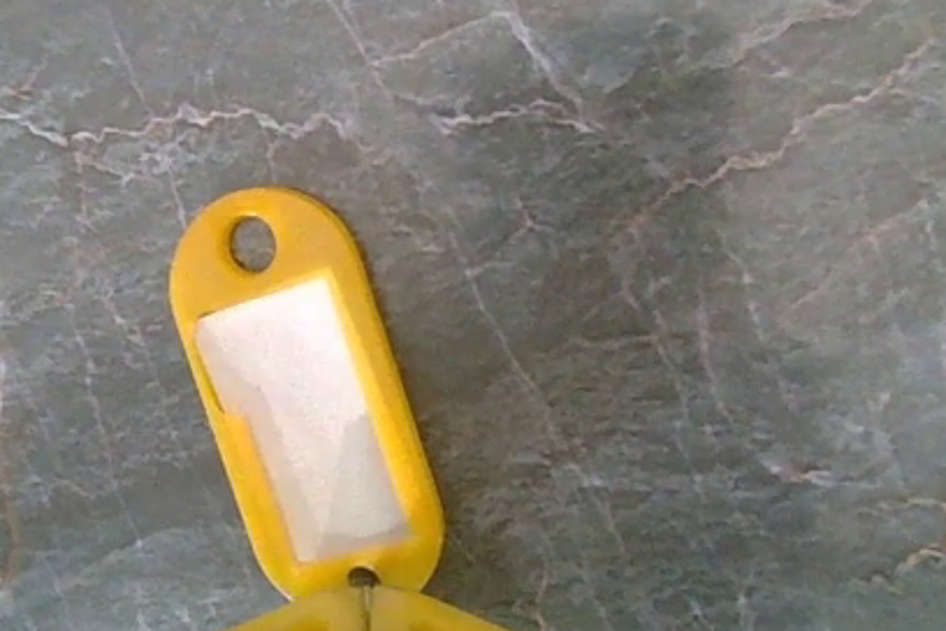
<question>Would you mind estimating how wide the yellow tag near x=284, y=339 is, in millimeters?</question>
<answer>approx. 22mm</answer>
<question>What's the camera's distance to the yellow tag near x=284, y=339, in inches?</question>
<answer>approx. 4in</answer>
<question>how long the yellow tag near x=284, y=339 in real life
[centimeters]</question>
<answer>approx. 4cm</answer>
